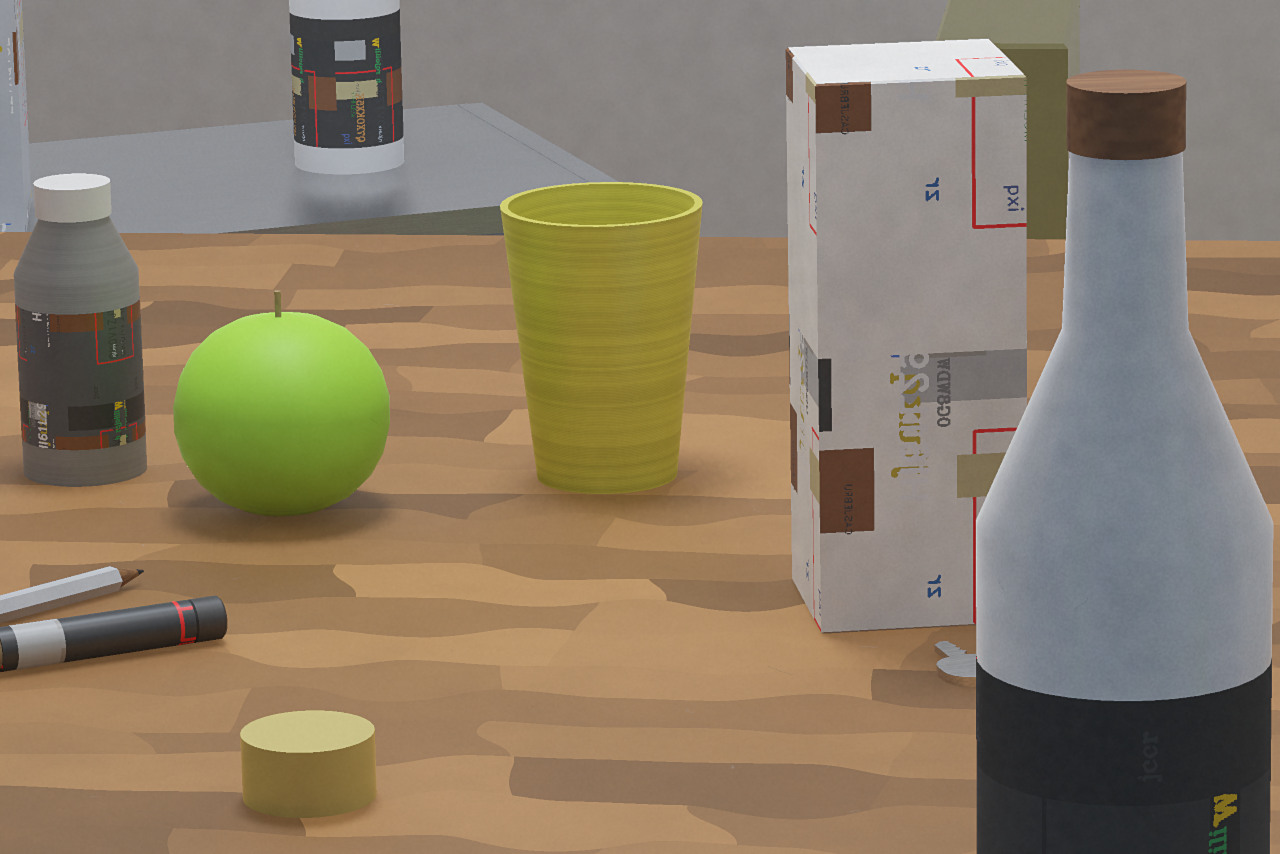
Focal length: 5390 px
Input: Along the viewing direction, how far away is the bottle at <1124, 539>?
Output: 4.4 feet.
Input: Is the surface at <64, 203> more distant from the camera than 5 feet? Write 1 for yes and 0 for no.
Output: 1
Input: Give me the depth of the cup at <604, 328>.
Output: 6.8 feet.
